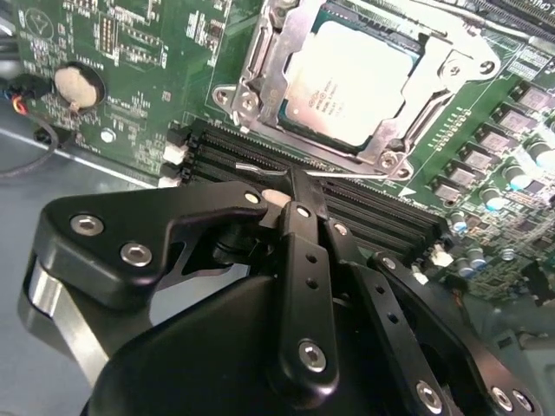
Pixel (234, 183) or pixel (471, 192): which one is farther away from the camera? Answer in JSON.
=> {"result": "pixel (471, 192)"}
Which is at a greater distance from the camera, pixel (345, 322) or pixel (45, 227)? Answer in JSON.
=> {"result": "pixel (345, 322)"}
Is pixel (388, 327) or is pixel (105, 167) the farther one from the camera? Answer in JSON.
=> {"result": "pixel (105, 167)"}
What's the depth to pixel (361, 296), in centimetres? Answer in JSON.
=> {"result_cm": 9.0}
